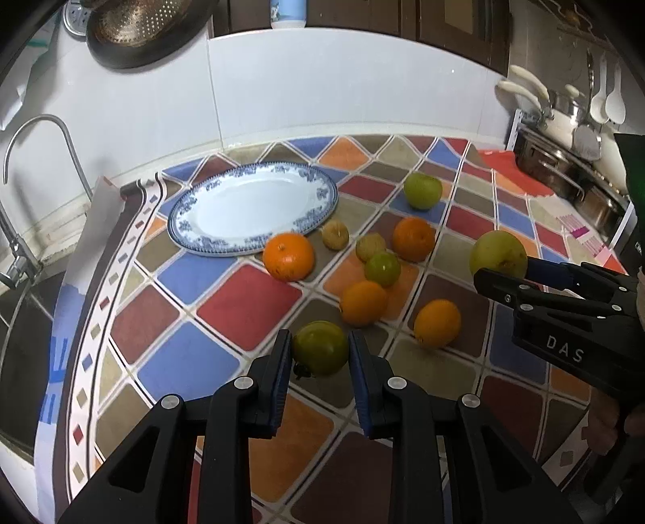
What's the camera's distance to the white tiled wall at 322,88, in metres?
Approximately 0.330 m
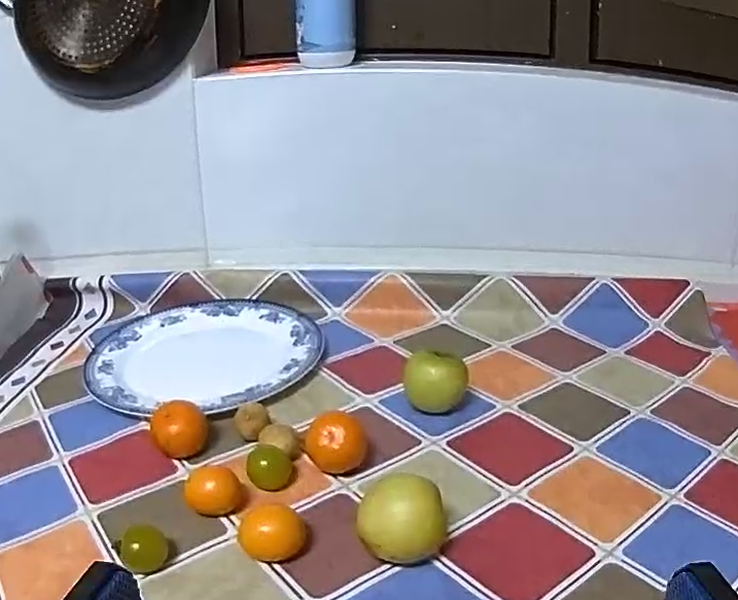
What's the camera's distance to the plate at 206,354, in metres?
Approximately 0.568 m
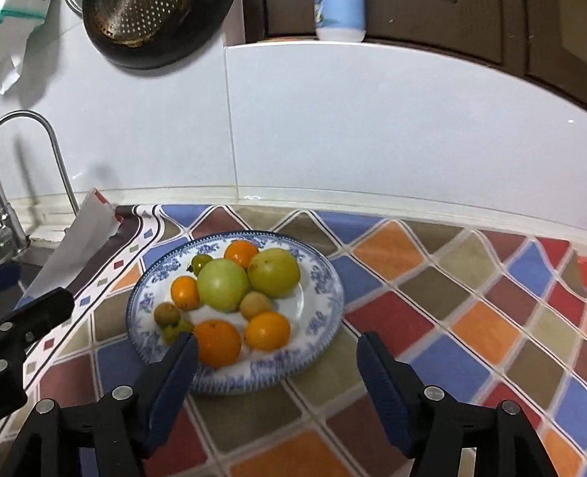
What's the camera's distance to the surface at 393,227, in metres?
Approximately 0.332 m
